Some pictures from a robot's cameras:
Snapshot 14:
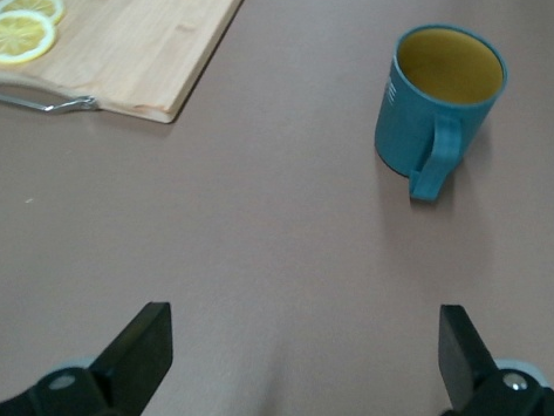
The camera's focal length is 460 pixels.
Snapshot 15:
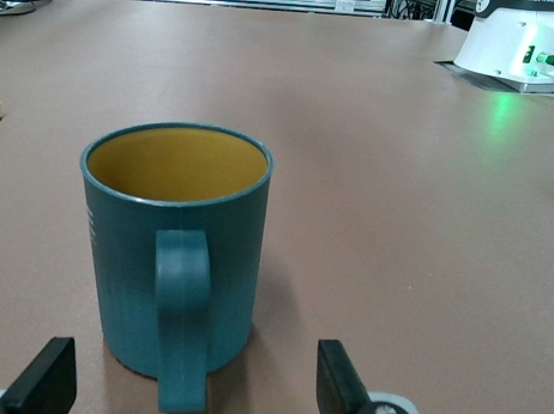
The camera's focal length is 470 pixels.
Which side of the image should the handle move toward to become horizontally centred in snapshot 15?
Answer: right
